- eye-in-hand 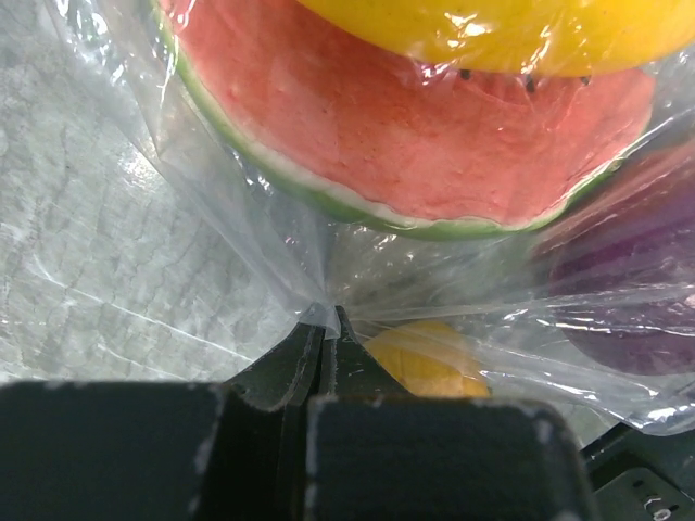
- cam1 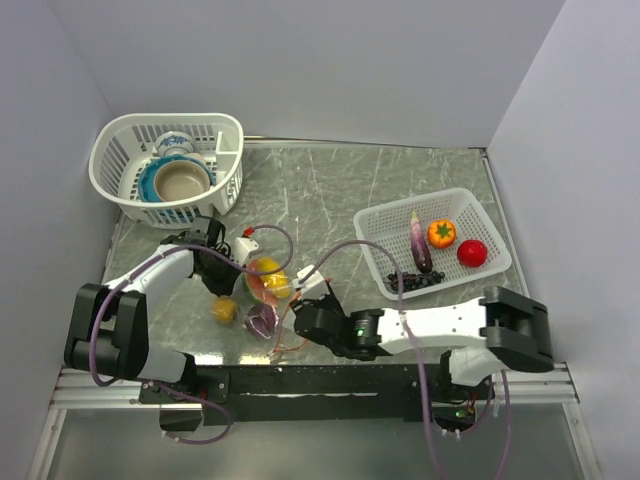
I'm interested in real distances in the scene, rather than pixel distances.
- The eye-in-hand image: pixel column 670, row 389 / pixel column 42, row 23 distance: 29.1 cm.
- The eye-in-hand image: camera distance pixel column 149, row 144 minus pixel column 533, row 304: -3.5 cm.
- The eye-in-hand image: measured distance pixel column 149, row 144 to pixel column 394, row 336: 10.7 cm.
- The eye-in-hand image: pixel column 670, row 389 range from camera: 20.7 cm.
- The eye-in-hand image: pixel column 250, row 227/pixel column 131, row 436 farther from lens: Pixel column 250, row 227.
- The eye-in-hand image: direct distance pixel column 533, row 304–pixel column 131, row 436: 16.4 cm.
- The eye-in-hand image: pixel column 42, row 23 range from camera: 11.7 cm.
